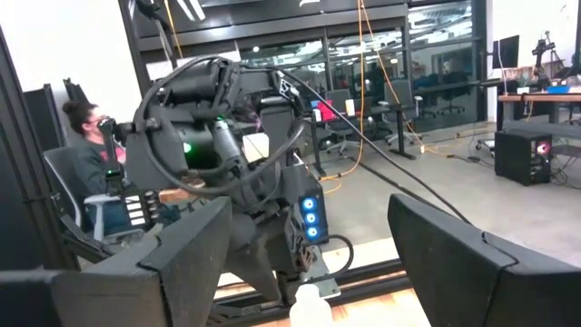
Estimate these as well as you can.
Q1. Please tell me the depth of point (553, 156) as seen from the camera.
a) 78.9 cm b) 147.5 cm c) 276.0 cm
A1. c

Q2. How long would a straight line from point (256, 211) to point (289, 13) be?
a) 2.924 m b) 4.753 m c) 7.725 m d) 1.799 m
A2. b

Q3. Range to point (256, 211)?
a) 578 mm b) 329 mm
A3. b

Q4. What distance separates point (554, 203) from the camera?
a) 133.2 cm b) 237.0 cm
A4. b

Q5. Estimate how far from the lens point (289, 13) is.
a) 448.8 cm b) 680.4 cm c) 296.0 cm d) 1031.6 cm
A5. a

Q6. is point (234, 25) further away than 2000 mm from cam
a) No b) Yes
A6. b

